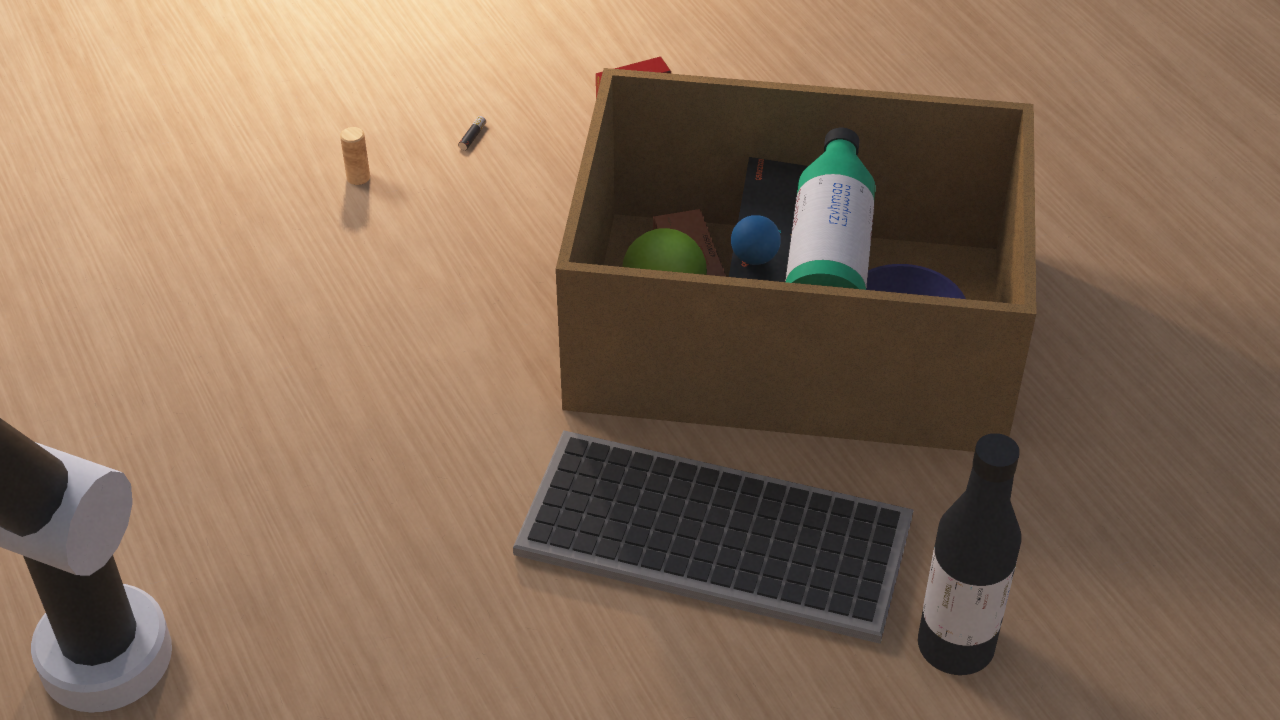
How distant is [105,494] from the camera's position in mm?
1284

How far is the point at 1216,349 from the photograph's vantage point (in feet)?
5.45

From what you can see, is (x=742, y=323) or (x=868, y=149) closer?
(x=742, y=323)

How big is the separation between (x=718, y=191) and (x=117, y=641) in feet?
2.26

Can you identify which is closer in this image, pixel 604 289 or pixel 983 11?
pixel 604 289

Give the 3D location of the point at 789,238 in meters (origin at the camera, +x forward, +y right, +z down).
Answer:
(1.608, 0.129, -0.105)

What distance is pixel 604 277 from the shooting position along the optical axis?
1488 mm

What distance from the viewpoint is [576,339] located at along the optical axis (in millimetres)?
1545

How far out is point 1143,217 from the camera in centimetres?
177.9

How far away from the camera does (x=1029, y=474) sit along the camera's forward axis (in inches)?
61.50

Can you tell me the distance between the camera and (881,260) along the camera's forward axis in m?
1.74

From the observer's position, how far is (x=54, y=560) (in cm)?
126.9

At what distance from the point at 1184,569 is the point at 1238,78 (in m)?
0.65

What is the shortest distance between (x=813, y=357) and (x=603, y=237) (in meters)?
0.28

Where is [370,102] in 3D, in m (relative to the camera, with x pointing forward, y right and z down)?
(1.899, -0.275, -0.262)

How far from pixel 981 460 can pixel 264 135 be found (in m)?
0.90

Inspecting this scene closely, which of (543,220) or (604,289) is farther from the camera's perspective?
(543,220)
